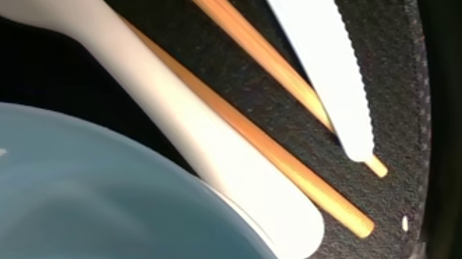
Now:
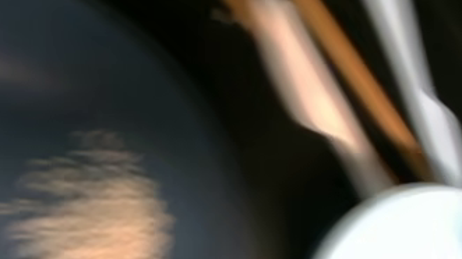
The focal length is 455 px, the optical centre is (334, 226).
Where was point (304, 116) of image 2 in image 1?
out of view
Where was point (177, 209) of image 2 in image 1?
out of view
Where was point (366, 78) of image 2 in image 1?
out of view
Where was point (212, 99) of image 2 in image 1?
out of view
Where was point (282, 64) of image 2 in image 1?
out of view
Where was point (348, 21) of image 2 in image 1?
out of view
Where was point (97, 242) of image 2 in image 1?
out of view
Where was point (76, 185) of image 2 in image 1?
out of view
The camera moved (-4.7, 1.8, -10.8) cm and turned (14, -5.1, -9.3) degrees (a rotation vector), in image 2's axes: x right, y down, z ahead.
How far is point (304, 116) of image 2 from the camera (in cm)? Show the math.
Match in image 1: out of view, so can't triangulate
Estimated depth ≈ 23.6 cm
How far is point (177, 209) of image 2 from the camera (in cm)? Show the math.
Match in image 1: out of view, so can't triangulate
Estimated depth ≈ 22.2 cm
